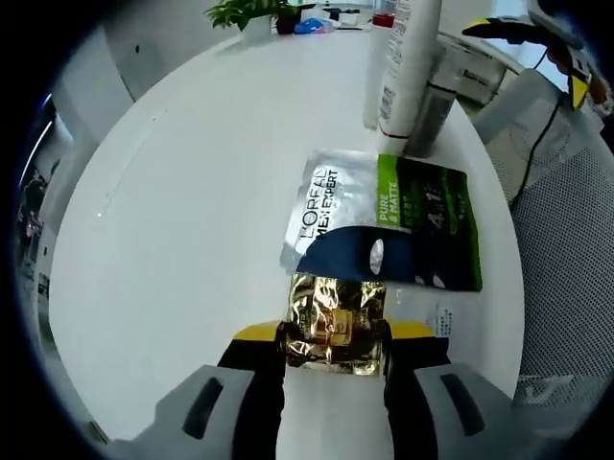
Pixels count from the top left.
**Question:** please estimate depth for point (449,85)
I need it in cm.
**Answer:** 9.9 cm

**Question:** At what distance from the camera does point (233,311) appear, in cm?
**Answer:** 12.7 cm

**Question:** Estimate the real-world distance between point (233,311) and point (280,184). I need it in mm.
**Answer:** 110 mm

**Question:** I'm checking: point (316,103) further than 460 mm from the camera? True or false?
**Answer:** false

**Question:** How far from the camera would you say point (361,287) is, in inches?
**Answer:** 5.1 in

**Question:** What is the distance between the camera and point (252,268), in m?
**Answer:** 0.140 m

